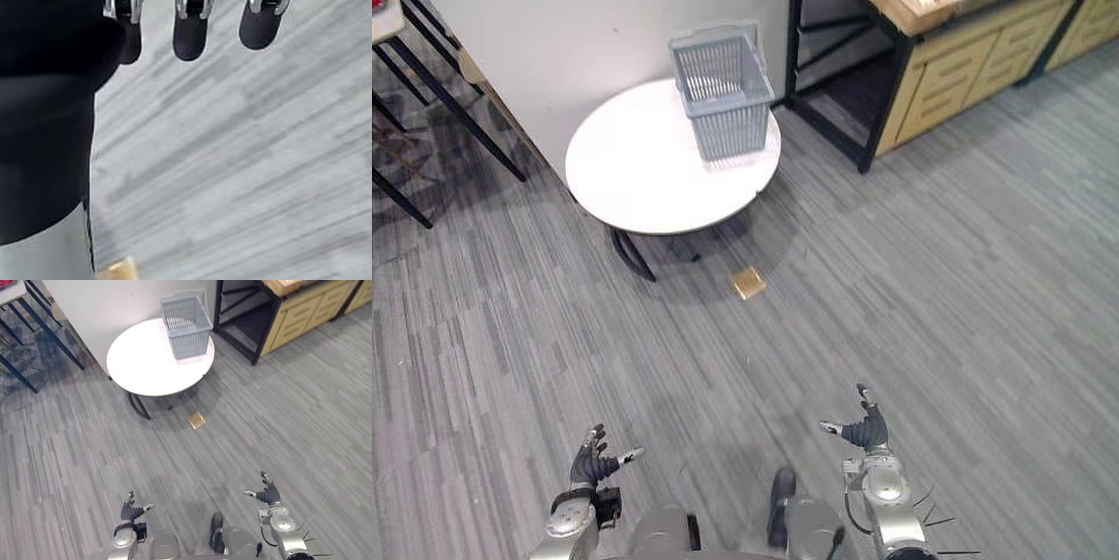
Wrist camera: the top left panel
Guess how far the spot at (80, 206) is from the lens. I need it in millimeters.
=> The spot at (80, 206) sits about 82 mm away.
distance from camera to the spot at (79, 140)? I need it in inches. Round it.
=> Somewhere near 3 in.
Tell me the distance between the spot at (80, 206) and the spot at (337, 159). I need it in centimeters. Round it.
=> Around 68 cm, point to point.
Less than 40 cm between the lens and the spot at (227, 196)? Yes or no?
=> no
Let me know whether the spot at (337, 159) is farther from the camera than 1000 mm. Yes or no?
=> no
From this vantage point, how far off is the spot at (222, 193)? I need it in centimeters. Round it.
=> It's about 82 cm away.
